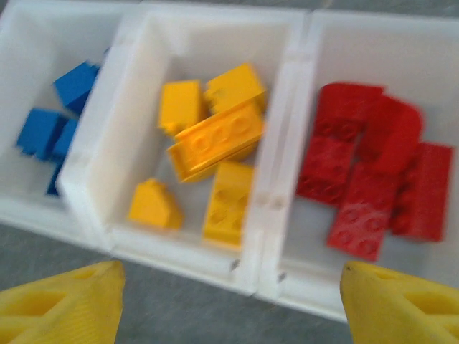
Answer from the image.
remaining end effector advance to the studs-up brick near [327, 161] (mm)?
About 118 mm.

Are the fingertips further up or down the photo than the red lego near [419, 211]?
In the photo, the fingertips appear further down.

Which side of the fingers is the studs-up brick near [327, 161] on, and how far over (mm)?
69 mm to the right or so.

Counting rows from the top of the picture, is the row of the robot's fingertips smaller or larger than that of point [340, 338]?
The row number is smaller for the robot's fingertips.

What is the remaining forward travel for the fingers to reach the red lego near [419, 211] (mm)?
78 mm more.

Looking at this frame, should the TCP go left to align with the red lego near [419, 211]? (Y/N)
N

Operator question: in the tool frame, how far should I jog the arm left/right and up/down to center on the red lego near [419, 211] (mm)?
It's 119 mm to the right and 29 mm down in the gripper's frame.

